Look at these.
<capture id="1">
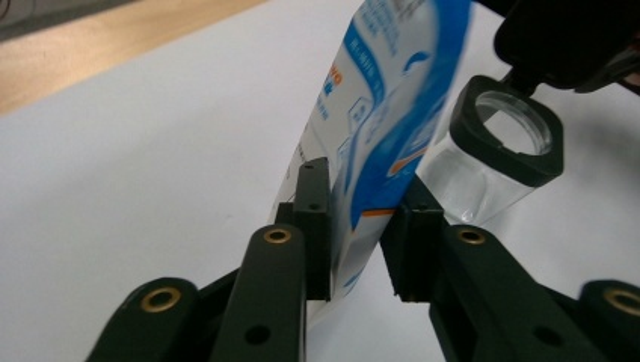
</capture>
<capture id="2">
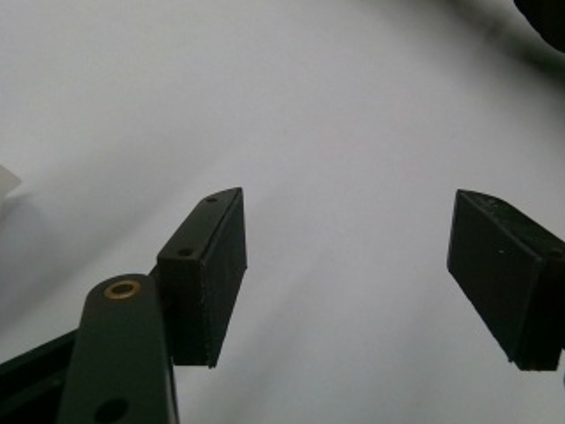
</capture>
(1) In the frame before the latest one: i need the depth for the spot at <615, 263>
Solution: It's about 281mm away.
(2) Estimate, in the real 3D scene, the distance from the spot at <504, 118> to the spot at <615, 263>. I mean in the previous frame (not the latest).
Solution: About 175mm, straight-line.
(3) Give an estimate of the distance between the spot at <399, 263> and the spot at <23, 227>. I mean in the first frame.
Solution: Looks like 216mm.
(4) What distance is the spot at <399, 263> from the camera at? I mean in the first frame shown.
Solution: Around 83mm.
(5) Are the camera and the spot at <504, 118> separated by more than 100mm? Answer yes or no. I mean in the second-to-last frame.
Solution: Yes.
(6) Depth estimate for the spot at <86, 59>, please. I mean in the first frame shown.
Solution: Maybe 289mm.
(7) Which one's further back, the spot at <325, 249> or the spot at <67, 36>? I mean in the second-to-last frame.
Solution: That's the spot at <67, 36>.
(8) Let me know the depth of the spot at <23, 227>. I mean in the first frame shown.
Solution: Depth: 186mm.
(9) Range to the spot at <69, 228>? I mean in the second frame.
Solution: Approximately 174mm.
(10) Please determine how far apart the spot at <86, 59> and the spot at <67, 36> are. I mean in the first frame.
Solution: Best guess: 35mm.
